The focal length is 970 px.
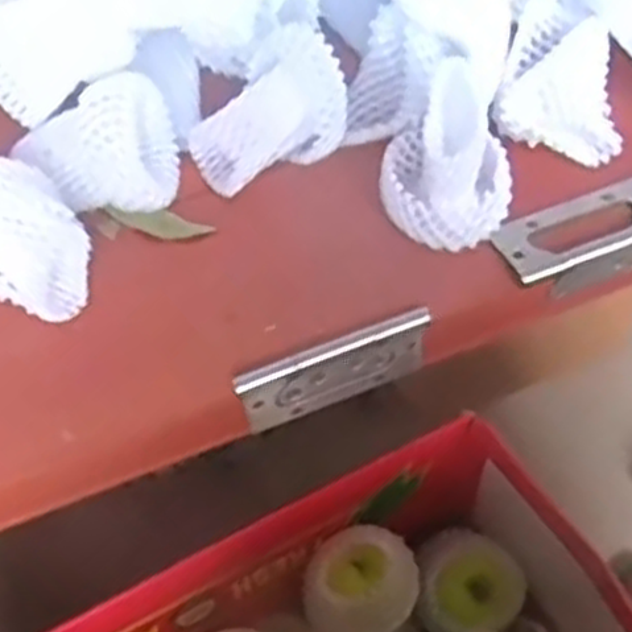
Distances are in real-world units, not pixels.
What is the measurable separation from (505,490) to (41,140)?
353 millimetres

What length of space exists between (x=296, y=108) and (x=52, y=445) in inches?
8.43

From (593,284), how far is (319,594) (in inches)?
10.25

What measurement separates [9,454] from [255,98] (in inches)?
8.63

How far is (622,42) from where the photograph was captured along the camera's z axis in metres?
0.558

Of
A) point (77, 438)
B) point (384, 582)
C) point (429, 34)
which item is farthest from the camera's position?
point (384, 582)

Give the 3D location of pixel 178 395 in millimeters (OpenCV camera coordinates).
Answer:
(-67, 40, 478)

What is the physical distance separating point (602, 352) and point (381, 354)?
1.739ft

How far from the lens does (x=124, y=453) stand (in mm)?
466

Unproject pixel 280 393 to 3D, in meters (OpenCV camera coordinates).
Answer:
(-0.018, 0.040, 0.489)

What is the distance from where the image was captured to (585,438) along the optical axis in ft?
2.985

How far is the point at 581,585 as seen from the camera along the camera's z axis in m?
0.603

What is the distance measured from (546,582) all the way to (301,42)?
0.379m

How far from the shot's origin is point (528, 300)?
0.515 metres

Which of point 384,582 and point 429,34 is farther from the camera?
point 384,582

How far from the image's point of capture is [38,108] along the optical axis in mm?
553

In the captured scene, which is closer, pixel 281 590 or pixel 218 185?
pixel 218 185

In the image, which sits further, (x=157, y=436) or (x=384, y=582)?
(x=384, y=582)

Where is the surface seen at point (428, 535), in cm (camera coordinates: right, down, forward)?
(8.4, 16.4, 71.2)

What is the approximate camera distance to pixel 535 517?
61.9 centimetres

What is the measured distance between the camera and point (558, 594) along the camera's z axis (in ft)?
2.091

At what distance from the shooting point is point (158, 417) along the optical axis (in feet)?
1.553

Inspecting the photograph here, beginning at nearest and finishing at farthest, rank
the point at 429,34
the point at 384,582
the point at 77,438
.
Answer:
1. the point at 77,438
2. the point at 429,34
3. the point at 384,582
